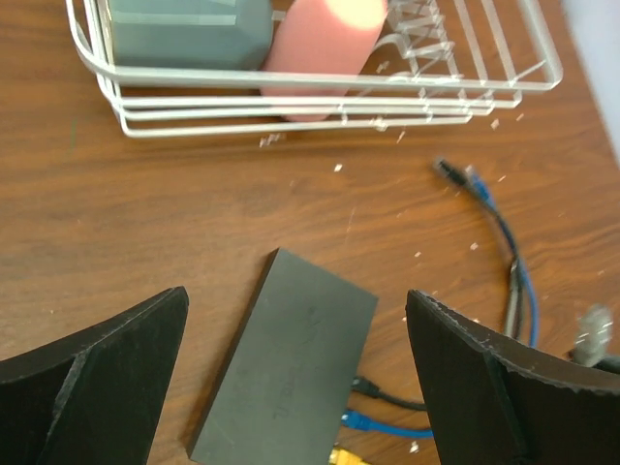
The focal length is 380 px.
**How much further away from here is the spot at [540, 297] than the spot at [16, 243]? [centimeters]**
20.2 centimeters

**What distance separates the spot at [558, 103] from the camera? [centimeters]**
56.6 centimeters

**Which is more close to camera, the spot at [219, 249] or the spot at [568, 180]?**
The spot at [219, 249]

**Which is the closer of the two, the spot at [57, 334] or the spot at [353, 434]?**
The spot at [57, 334]

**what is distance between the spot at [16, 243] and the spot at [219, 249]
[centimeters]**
13.4 centimeters

